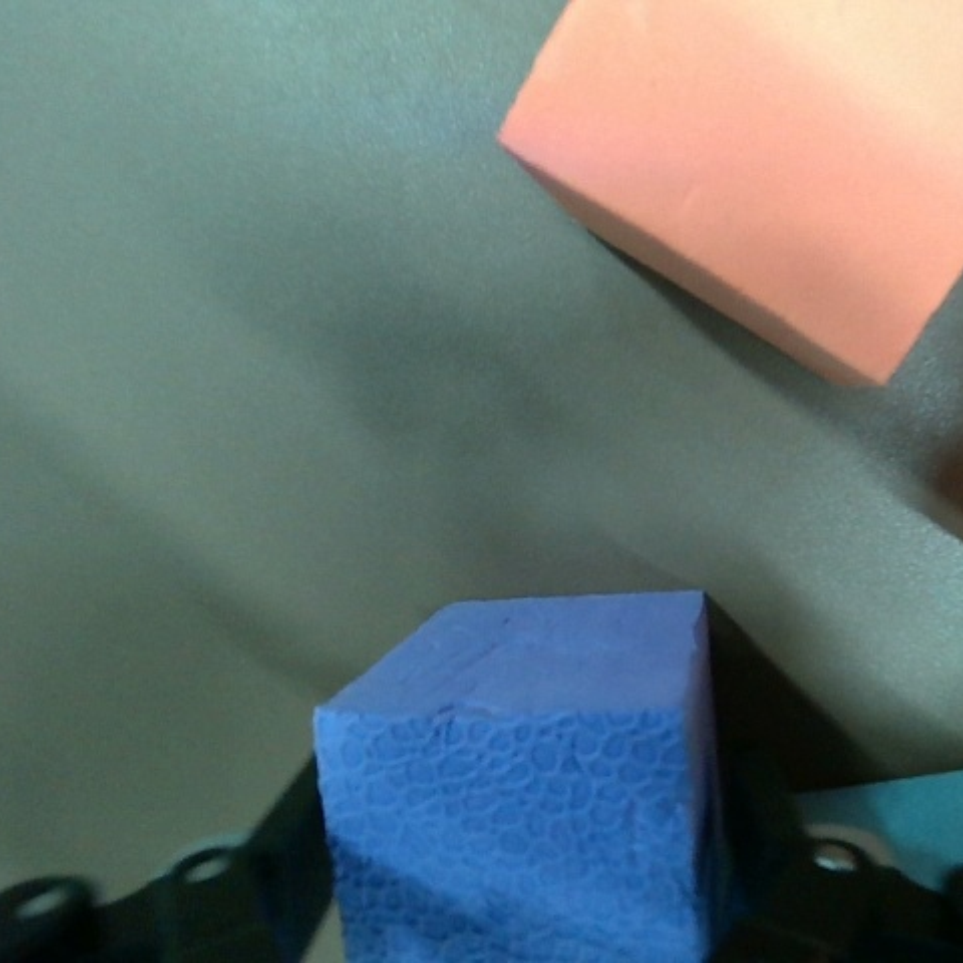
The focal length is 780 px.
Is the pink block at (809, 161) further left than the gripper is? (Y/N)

N.

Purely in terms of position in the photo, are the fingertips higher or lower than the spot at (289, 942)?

The fingertips are higher in the photo.

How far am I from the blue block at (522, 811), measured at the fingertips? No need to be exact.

That's about 0.05 metres.

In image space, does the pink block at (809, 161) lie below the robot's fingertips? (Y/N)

N.

